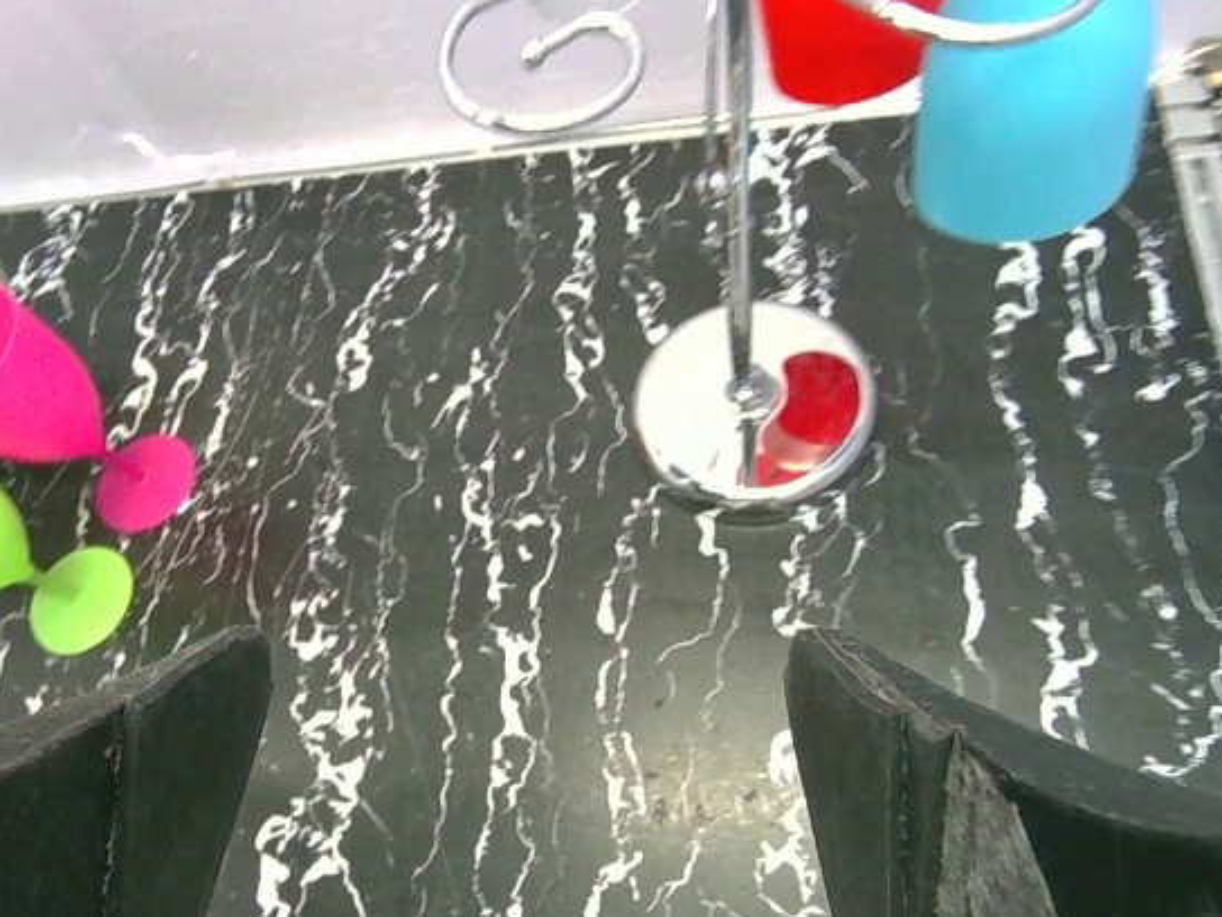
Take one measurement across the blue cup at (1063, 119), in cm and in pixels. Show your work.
Real size ≈ 8.0 cm
Edge pixels: (919, 114), (1144, 122)
Size in the image = √((1144 - 919)² + (122 - 114)²) = 225 px
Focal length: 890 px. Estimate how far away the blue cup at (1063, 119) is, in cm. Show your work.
Distance from the camera = focal length · real size / size in the image = 890 · 8.0 / 225 = 31.6 cm
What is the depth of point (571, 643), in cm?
50.4
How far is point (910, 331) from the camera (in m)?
0.54
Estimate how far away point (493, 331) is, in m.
0.60
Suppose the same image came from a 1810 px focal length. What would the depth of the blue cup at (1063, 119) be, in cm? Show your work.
Distance from the camera = focal length · real size / size in the image = 1810 · 8.0 / 225 = 64.4 cm
